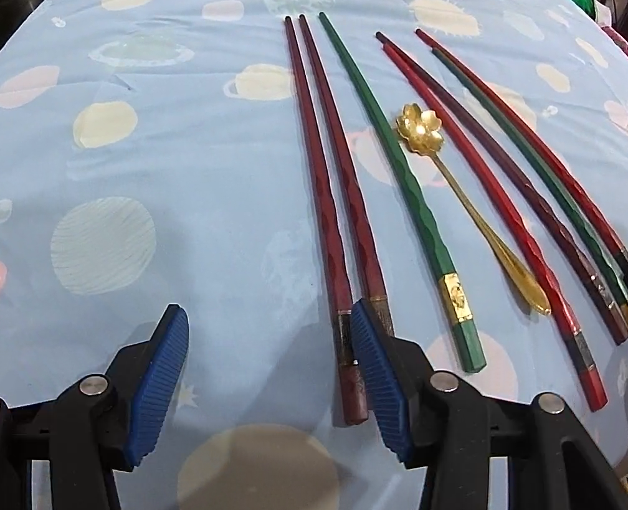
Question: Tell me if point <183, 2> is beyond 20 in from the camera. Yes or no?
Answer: No.

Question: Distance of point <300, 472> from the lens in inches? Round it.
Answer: 4

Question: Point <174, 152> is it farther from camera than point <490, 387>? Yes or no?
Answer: Yes.

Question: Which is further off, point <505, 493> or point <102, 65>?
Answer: point <102, 65>

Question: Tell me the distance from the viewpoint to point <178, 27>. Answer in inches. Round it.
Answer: 8

